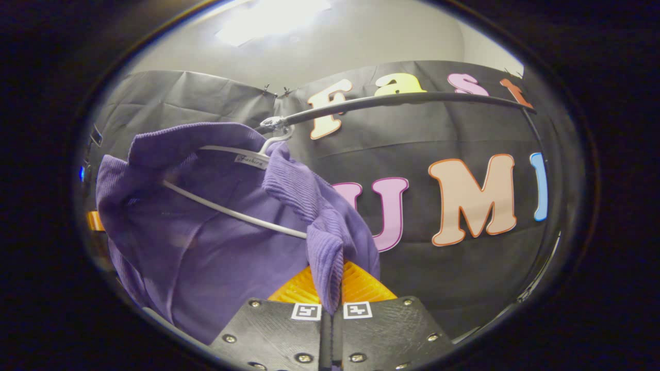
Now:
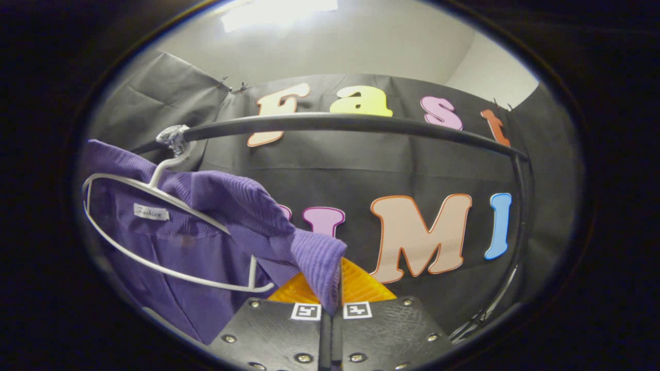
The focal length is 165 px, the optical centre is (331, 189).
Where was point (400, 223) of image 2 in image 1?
[455, 183]
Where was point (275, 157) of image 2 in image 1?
[338, 144]
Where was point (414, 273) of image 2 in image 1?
[474, 233]
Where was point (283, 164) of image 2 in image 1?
[347, 147]
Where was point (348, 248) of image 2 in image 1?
[415, 211]
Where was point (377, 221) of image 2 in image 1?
[435, 183]
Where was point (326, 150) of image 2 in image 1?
[381, 131]
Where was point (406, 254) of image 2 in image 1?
[465, 213]
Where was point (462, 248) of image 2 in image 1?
[514, 207]
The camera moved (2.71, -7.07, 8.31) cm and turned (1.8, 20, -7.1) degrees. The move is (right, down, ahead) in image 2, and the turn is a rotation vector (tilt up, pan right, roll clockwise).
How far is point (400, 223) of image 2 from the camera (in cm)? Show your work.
Same point in image 1: (455, 183)
Lens distortion: too large to triangulate
Depth ≈ 40.8 cm
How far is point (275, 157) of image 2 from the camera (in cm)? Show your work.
Same point in image 1: (338, 144)
Lens distortion: too large to triangulate
Depth ≈ 53.6 cm
